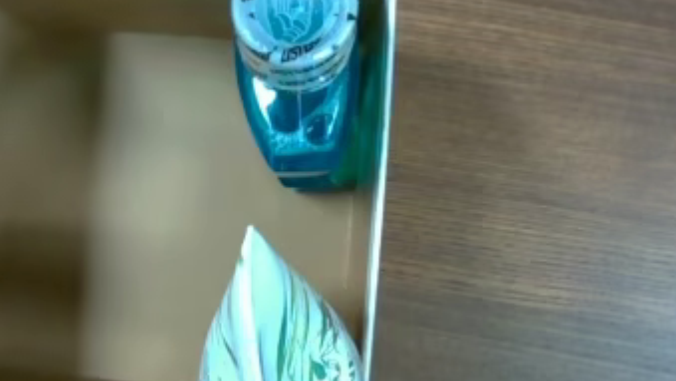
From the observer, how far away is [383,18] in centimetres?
23.8

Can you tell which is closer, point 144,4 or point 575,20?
point 144,4

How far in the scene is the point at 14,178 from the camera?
32.1 cm

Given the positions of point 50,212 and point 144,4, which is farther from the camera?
point 50,212

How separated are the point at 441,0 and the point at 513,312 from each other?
164mm

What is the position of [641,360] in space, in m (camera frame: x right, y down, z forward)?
(0.151, 0.085, 0.337)

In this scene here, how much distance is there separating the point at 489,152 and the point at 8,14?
0.813ft

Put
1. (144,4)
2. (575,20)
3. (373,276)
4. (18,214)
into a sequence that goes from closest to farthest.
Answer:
(373,276)
(144,4)
(18,214)
(575,20)

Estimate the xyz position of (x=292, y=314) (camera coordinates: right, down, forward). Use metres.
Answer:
(-0.008, 0.020, 0.104)

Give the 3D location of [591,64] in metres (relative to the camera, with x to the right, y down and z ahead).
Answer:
(0.129, -0.065, 0.343)

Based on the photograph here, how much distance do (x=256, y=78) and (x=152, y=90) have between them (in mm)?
154

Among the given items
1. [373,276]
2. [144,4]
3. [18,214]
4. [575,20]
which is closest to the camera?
[373,276]

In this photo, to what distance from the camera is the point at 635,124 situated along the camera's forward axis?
0.342 meters

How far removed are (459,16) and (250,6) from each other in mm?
206

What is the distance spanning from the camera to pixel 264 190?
33.0 cm

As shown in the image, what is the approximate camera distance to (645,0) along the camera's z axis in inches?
13.61

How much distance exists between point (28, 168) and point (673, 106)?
1.093 ft

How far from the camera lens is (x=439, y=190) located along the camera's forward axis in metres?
0.336

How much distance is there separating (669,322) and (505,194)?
104 millimetres

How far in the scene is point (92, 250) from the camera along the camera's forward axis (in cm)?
32.4

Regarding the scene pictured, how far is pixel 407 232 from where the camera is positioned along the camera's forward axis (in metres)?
0.334

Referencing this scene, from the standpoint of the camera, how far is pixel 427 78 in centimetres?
33.8
